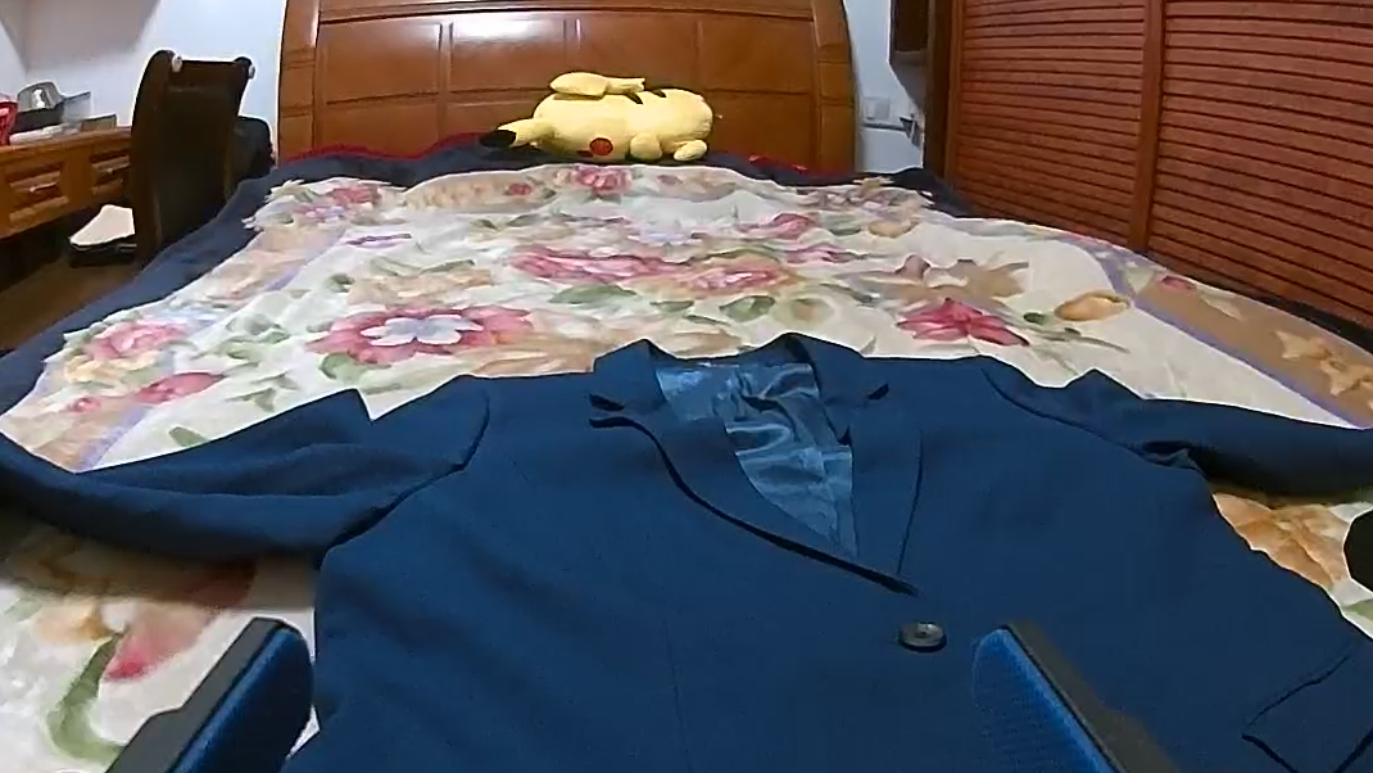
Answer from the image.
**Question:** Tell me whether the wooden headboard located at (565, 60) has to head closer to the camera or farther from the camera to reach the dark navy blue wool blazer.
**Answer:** closer

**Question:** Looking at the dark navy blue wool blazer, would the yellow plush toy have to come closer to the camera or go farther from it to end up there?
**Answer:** closer

